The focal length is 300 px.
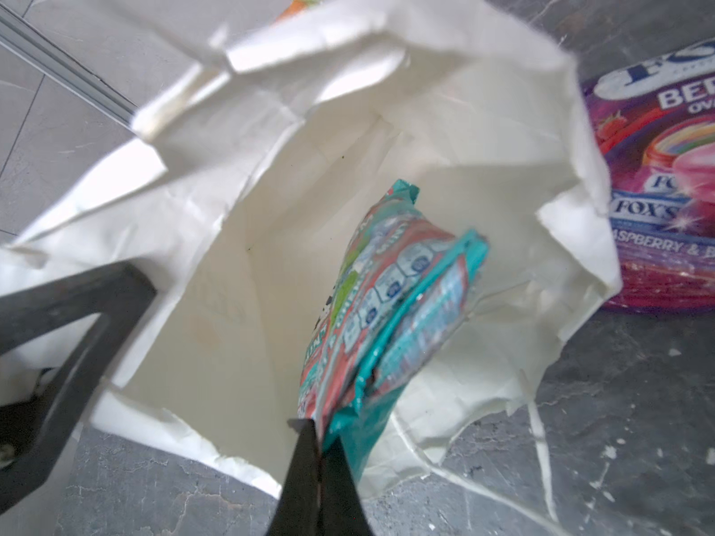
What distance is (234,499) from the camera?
267 mm

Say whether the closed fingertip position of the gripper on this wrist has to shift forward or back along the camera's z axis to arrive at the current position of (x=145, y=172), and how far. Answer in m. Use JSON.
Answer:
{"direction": "back", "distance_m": 0.026}

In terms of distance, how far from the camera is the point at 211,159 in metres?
0.077

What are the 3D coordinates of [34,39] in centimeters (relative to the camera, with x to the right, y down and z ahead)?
(-52.5, -35.0, 42.7)

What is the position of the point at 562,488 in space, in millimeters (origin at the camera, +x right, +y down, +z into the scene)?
(113, 116, 184)

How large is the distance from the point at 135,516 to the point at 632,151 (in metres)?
0.534

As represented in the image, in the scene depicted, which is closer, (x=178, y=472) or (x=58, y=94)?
(x=178, y=472)

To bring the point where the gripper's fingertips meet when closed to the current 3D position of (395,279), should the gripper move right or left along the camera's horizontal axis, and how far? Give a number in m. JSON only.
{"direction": "right", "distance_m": 0.022}

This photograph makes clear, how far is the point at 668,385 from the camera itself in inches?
7.06

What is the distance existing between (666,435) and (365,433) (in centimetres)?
18.2

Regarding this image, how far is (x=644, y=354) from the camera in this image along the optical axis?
0.186 meters

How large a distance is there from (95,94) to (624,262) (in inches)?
30.56

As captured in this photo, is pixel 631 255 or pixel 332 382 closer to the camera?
pixel 332 382

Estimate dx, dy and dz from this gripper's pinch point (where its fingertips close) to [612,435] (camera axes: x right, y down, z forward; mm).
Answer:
(150, 35, 89)

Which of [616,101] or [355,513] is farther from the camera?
[616,101]

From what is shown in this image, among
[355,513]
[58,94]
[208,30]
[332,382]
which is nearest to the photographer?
[355,513]

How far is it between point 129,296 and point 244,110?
0.065 metres

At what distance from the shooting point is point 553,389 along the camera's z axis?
198mm

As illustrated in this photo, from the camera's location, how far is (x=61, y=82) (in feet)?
1.541

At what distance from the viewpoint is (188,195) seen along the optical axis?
0.081 meters

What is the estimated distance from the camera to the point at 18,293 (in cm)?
7.1

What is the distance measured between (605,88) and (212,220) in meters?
0.248

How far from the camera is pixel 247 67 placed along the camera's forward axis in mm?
58

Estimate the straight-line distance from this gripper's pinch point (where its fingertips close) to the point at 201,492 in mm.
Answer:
290

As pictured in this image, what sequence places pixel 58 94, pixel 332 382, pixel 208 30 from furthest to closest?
pixel 58 94, pixel 208 30, pixel 332 382

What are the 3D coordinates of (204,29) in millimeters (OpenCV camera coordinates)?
(-229, -334, 424)
